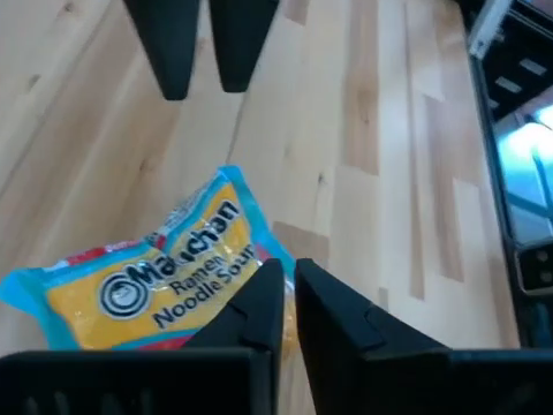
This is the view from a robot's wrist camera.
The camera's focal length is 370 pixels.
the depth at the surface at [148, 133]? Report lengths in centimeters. 25.6 centimeters.
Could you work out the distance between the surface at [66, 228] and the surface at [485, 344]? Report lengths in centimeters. 31.6 centimeters.
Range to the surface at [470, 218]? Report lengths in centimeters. 36.1 centimeters.
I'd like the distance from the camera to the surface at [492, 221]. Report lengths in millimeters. 373 millimeters.
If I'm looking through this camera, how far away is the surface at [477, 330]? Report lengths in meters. 0.304 meters.
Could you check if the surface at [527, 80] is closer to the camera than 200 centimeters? Yes.
